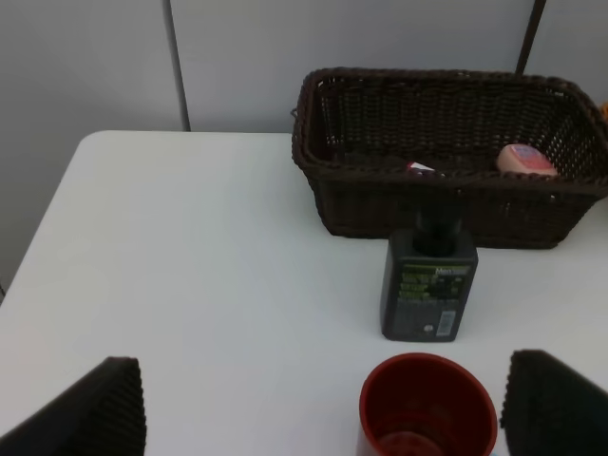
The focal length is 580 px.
To grasp the bottle at pixel column 431, row 258, the gripper must open about 7 cm.
From where the picture was taken, the red cup is about 42 cm away.
